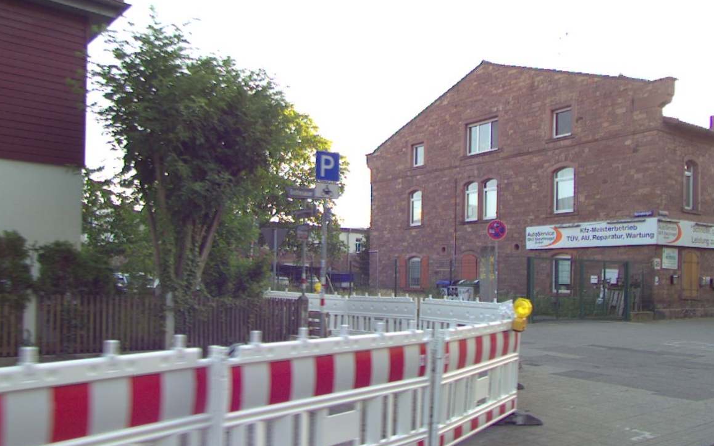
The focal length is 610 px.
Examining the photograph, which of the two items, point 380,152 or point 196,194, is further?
point 380,152

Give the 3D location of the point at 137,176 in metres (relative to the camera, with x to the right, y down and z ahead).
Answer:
(-3.66, -0.75, 9.95)

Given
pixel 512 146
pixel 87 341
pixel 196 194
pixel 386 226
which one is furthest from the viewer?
pixel 386 226

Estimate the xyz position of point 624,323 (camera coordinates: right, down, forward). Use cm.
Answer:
(884, 326, 2132)

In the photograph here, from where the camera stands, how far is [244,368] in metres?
9.89

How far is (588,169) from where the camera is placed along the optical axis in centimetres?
2808

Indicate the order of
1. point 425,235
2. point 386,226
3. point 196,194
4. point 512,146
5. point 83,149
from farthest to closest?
1. point 386,226
2. point 425,235
3. point 512,146
4. point 83,149
5. point 196,194

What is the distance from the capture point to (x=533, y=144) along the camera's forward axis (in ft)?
99.8

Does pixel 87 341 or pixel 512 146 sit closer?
pixel 87 341

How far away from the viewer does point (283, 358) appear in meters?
8.47

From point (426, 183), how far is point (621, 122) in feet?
37.5

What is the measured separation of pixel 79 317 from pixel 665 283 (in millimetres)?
23384

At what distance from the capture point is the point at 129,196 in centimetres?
925

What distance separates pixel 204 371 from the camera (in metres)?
9.13

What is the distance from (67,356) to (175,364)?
1.67 meters

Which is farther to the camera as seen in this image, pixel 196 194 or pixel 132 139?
pixel 196 194

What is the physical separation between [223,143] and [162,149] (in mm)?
1439

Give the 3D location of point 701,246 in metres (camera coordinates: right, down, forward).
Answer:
(14.33, 1.03, 27.42)

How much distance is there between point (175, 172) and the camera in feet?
33.3

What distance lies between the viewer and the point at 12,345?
8211 millimetres

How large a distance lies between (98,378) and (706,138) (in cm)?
2758

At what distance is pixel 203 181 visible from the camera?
367 inches

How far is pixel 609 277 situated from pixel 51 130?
786 inches
